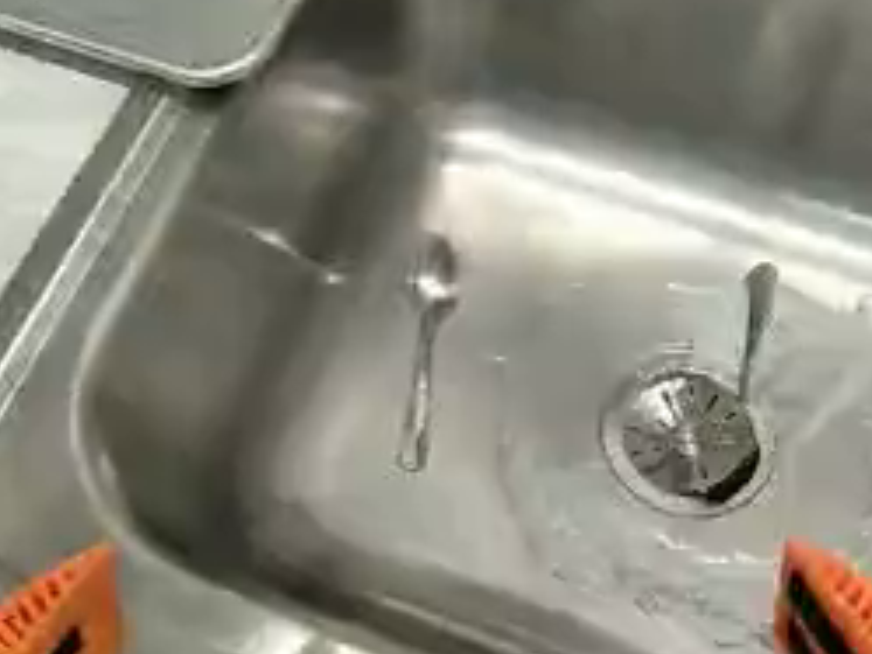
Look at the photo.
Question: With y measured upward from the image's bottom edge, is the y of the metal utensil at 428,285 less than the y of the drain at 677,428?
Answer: no

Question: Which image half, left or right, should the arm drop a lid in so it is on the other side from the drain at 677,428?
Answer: left

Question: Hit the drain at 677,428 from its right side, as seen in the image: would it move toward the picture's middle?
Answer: yes

